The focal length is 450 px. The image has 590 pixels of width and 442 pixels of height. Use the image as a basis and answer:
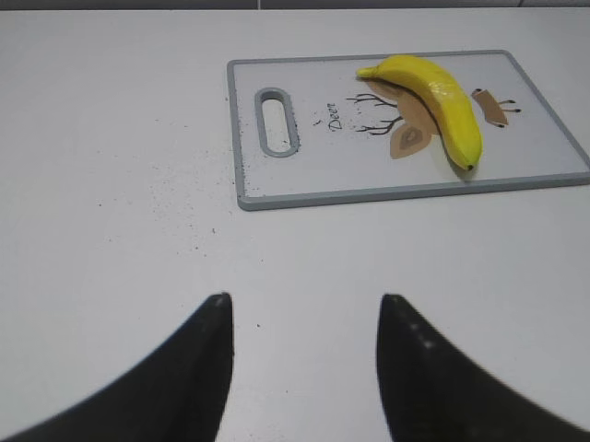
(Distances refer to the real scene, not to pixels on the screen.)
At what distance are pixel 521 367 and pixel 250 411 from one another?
0.197 m

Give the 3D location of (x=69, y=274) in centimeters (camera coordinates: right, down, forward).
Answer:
(-18.7, 5.5, 37.4)

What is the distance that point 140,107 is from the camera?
19.84 inches

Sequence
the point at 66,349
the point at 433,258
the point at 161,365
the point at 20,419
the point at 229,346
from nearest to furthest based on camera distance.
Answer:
the point at 161,365 < the point at 229,346 < the point at 20,419 < the point at 66,349 < the point at 433,258

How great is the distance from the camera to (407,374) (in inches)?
3.74

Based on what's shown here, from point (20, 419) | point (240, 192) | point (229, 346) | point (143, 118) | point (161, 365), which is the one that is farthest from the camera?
point (143, 118)

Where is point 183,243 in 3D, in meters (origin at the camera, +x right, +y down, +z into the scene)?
(-0.099, 0.031, 0.394)

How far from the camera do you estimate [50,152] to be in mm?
459

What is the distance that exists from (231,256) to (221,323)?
28.7 centimetres

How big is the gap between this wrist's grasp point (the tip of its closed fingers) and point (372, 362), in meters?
0.233

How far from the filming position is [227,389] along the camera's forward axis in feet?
0.373

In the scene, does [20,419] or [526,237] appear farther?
[526,237]

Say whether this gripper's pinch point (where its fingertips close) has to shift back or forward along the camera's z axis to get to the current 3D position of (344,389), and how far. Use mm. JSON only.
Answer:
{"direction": "forward", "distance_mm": 200}

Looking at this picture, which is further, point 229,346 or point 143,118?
point 143,118

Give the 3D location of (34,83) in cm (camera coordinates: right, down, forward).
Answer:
(-30.4, -14.5, 52.8)

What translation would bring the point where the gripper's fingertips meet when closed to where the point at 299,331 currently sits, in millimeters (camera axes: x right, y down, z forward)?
(-1, 62, 226)

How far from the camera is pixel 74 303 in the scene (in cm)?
35.9

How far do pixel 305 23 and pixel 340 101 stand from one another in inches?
6.72

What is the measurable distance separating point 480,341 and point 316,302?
0.126m

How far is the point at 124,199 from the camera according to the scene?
0.424m

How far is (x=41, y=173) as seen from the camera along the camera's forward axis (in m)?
0.442

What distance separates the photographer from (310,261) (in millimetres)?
385

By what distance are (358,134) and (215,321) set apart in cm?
40.0

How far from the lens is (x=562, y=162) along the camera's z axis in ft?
1.495

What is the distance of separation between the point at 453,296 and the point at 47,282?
0.328 metres

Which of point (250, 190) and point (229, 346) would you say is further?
point (250, 190)

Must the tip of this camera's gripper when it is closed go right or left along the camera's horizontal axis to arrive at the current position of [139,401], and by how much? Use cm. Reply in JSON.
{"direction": "left", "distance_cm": 2.6}
